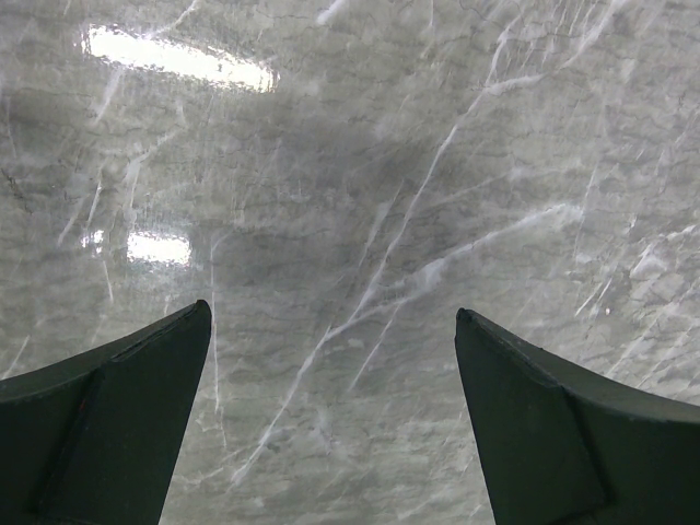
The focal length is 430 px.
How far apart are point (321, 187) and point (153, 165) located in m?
0.075

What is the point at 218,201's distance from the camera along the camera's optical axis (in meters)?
0.197

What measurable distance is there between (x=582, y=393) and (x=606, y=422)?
16 mm

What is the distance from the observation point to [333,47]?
0.607ft

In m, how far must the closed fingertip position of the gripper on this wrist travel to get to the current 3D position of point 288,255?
0.070

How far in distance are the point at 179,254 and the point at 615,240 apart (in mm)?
237

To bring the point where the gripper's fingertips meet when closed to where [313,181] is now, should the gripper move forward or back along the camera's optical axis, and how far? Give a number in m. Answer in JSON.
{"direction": "forward", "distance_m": 0.052}

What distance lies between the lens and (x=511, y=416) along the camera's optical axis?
0.098 m

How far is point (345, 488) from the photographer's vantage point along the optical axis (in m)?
0.266

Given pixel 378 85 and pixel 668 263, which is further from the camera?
pixel 668 263

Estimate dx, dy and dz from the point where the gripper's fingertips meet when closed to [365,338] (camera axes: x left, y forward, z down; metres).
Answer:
(-0.015, 0.085, 0.022)

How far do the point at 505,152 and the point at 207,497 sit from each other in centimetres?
25.4

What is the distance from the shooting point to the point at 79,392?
0.079 metres

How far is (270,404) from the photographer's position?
0.775 ft

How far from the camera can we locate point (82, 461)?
80mm

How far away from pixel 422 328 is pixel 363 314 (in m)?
0.036

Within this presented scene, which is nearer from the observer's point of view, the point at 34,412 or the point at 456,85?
the point at 34,412

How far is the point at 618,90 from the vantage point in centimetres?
21.6

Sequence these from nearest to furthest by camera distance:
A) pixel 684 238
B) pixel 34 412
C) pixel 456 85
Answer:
pixel 34 412 < pixel 456 85 < pixel 684 238

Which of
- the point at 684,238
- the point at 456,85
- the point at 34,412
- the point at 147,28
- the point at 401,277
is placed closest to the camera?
the point at 34,412

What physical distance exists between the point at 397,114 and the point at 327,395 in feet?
0.504

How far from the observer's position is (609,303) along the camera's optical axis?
25.8 centimetres

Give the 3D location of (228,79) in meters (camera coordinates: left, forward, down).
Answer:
(0.051, 0.181, -0.079)

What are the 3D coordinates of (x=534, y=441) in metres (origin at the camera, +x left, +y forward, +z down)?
(-0.038, 0.086, 0.036)

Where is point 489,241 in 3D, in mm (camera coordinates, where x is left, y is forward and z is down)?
(-76, 229, -13)

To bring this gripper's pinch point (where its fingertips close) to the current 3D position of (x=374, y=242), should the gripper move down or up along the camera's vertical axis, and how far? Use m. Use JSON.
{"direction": "up", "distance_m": 0.029}

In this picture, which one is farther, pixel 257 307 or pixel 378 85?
pixel 257 307
